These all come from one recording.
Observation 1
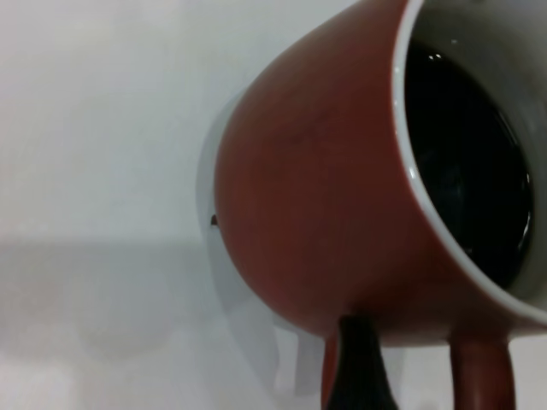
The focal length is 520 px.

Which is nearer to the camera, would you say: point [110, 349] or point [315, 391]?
point [110, 349]
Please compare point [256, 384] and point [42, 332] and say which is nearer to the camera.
point [42, 332]
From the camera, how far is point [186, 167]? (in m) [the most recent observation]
roughly 0.178 m
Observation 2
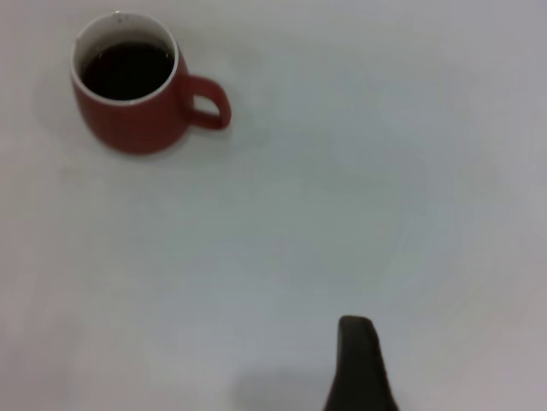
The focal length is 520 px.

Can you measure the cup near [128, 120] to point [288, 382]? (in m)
roughly 0.237 m
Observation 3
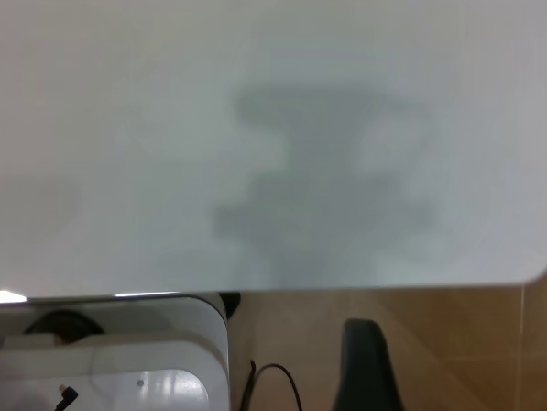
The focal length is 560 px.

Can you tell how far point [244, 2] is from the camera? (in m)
roughly 0.376 m
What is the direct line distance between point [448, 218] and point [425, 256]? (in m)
roughly 0.033 m
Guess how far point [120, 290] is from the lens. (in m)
roughly 0.403 m
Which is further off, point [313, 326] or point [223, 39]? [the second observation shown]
point [223, 39]
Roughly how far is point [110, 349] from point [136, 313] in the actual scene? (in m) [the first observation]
roughly 0.012 m
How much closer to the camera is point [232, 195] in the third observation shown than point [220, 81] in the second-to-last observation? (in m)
0.085 m
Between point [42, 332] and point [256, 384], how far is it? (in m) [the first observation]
roughly 0.067 m
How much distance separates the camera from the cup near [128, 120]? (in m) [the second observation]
roughly 0.398 m
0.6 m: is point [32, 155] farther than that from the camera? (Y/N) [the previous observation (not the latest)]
N
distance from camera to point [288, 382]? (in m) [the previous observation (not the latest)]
roughly 0.406 m
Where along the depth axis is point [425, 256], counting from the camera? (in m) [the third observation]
roughly 0.422 m
